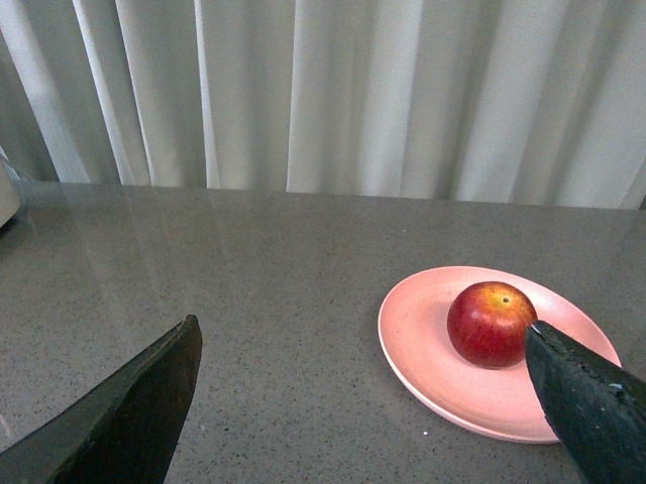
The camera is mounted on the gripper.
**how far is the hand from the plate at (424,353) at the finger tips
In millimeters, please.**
327 mm

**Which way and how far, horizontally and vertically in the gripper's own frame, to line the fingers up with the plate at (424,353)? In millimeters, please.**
Right: 94 mm; down: 224 mm

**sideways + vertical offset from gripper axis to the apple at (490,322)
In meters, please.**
Right: 0.140 m; down: 0.165 m

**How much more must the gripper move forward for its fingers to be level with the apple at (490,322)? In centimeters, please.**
19.7 cm

